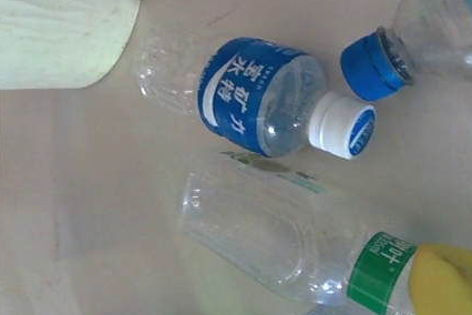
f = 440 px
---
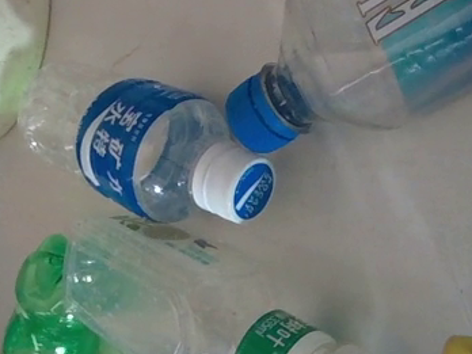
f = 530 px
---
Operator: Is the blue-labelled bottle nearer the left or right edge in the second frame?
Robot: left
